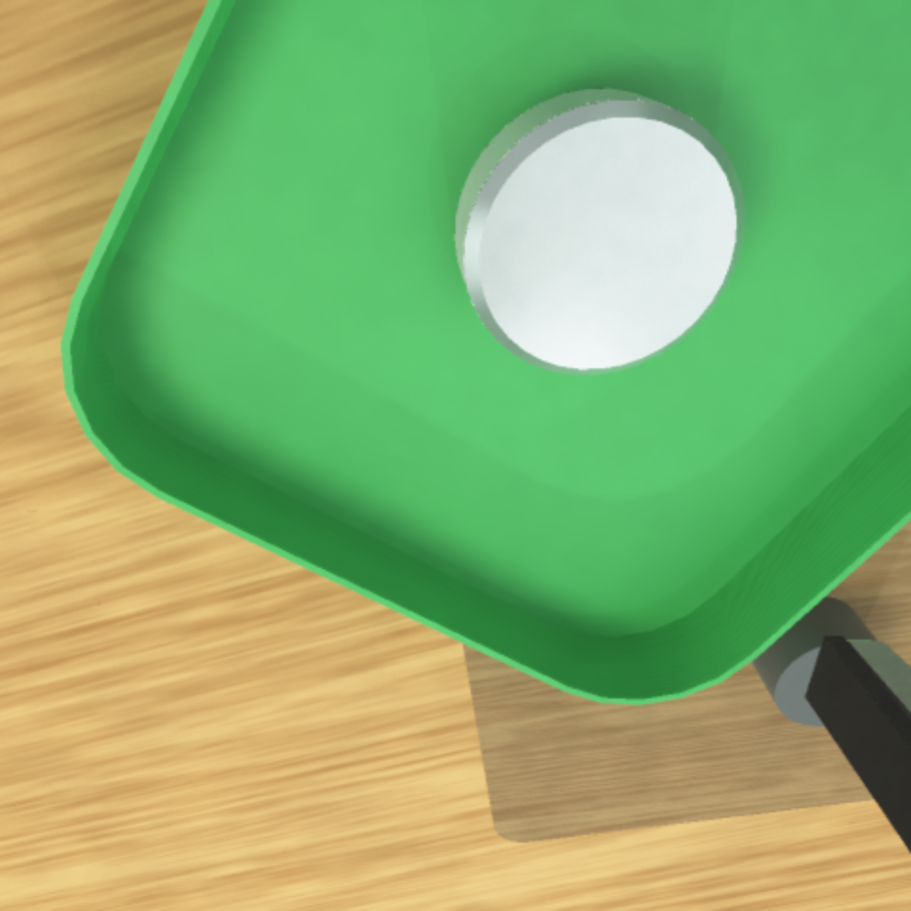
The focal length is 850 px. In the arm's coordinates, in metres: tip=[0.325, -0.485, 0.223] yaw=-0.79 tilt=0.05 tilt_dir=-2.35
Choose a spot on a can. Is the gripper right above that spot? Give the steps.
Can: pixel (598, 230)
Going straight down, the gripper lands at: (348, 180)
Offset right in the image ~ 0.075 m
Offset up in the image ~ -0.008 m
Image right, in the arm's axes = (cos(yaw), sin(yaw)) = (cos(-0.79), sin(-0.79)) = (0.704, -0.710)
Image up, in the arm's axes = (-sin(yaw), cos(yaw)) = (0.710, 0.704)
Move = offset right * image right + offset up * image up = 0.075 * (0.704, -0.710) + (-0.008) * (0.710, 0.704) = (0.047, -0.059) m
New position = tip + move = (0.325, -0.485) + (0.047, -0.059) = (0.372, -0.544) m
Length of the move = sqrt(0.047**2 + (-0.059)**2) = 0.075 m
Lined up (within 0.02 m)? 0.075 >= 0.02, so no
